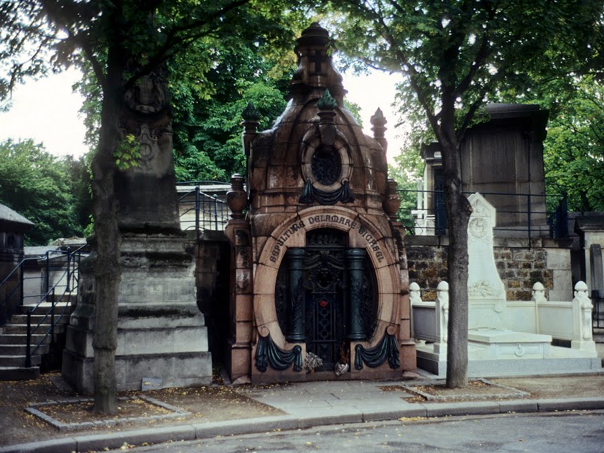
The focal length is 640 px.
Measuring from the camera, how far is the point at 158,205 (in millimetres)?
11930

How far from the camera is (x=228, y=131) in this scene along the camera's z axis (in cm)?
2735

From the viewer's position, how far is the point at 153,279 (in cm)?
1150

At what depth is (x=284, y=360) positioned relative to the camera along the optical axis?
1133 centimetres

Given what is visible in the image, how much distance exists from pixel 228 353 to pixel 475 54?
692 cm

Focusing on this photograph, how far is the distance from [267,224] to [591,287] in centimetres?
1028

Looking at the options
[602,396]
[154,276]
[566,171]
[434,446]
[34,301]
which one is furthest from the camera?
[566,171]

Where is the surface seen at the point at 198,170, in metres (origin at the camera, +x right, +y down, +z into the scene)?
(-4.27, -2.32, 26.50)

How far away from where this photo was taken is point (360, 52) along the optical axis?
37.3ft

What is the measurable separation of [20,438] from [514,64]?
9144 mm

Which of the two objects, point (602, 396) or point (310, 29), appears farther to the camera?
point (310, 29)

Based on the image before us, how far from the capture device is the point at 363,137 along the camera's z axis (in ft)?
40.2

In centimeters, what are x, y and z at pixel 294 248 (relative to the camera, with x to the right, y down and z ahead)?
(-14, 40, 1156)

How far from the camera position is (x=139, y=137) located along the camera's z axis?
39.1 ft

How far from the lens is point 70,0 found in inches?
329

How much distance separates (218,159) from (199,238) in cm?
1396

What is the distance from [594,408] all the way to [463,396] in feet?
6.26

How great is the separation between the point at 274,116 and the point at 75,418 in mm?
20280

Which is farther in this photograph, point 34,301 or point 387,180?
point 34,301

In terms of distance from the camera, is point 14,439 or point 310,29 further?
point 310,29

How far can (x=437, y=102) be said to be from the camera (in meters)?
12.6

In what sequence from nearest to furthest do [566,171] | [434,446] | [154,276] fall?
[434,446], [154,276], [566,171]

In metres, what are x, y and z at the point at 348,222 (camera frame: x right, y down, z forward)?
(0.85, -0.08, 11.75)
